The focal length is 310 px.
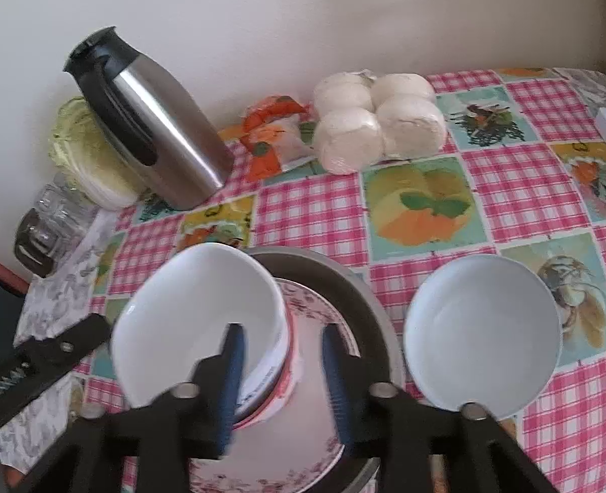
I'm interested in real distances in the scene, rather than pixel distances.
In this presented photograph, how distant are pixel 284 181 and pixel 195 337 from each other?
22.5 centimetres

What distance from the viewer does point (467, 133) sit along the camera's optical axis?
1.041ft

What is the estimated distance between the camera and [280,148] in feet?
1.16

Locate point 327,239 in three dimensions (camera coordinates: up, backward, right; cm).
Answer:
(0.7, -30.9, 2.5)

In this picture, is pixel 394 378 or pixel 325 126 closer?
pixel 394 378

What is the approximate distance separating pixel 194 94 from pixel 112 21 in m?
0.20

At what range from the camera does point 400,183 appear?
12.20 inches

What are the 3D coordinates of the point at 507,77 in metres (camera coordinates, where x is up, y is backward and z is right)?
(0.249, -0.333, 0.307)

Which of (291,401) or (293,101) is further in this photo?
(293,101)

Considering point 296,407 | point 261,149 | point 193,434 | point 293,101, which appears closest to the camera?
point 193,434

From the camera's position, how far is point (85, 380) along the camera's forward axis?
1.046 feet

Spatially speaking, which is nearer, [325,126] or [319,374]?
[319,374]

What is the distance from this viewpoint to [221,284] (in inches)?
7.88

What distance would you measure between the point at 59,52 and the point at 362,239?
1.940 feet

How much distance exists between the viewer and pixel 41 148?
50.5 centimetres

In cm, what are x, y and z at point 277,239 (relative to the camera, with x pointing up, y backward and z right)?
(0.8, -32.9, -2.7)

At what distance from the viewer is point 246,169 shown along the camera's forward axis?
41.6 cm

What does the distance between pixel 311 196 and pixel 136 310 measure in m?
0.22

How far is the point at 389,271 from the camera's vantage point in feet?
0.89

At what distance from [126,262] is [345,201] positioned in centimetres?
32.3

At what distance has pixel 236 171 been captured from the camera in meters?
0.42

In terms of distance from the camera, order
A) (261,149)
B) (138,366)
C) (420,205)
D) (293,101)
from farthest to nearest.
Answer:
(293,101), (261,149), (420,205), (138,366)

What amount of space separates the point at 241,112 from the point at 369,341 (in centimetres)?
45.3
